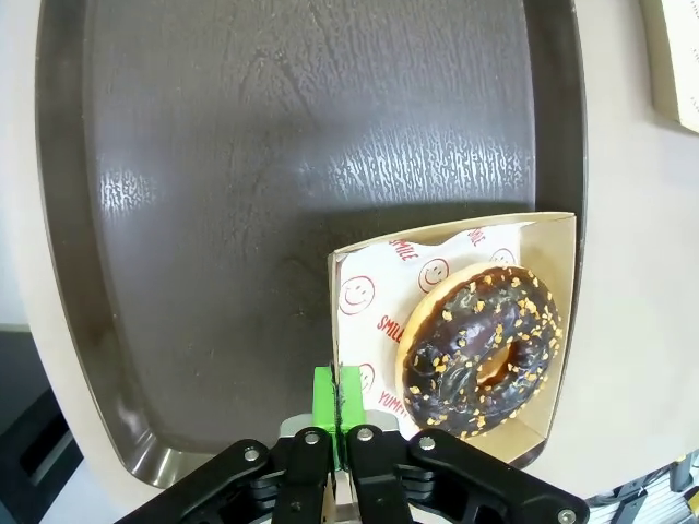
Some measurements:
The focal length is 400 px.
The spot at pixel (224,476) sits 8.8 cm from the camera.
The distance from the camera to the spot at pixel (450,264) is 17.5 cm.
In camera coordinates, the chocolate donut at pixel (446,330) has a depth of 16.1 cm.
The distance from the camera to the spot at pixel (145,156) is 19.0 cm.
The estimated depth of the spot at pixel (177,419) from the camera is 23.8 cm.
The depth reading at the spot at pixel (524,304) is 16.9 cm.
